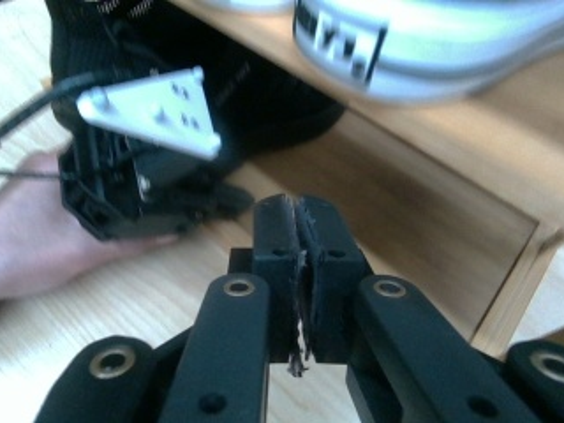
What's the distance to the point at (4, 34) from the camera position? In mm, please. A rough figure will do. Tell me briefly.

Approximately 421 millimetres.

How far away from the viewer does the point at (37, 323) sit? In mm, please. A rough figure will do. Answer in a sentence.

The point at (37, 323) sits about 249 millimetres away.

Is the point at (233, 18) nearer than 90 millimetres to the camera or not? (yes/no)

no

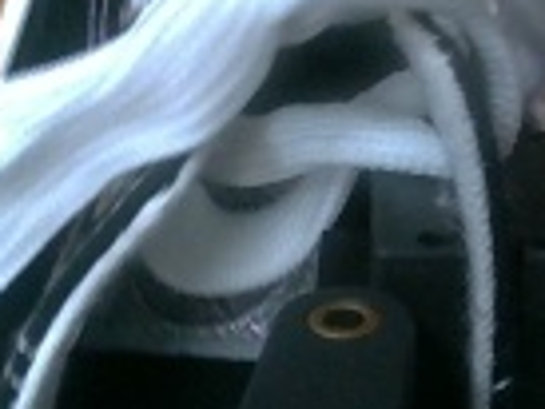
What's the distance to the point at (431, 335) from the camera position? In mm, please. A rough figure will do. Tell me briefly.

Approximately 84 millimetres.

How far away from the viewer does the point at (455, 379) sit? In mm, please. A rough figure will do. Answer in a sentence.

The point at (455, 379) sits about 84 millimetres away.

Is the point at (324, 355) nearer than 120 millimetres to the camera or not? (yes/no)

yes

